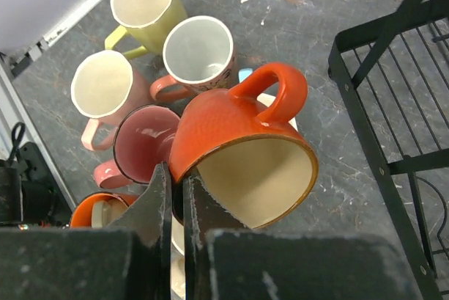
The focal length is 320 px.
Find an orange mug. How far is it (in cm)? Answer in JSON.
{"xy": [237, 139], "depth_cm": 11.6}
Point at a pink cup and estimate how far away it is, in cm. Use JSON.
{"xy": [146, 130], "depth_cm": 35.4}
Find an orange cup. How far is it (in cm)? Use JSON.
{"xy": [82, 215], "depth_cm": 38.4}
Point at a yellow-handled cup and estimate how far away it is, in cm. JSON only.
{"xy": [149, 12], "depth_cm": 38.9}
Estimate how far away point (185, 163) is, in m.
0.123
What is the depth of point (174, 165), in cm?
13.0
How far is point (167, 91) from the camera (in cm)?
44.6
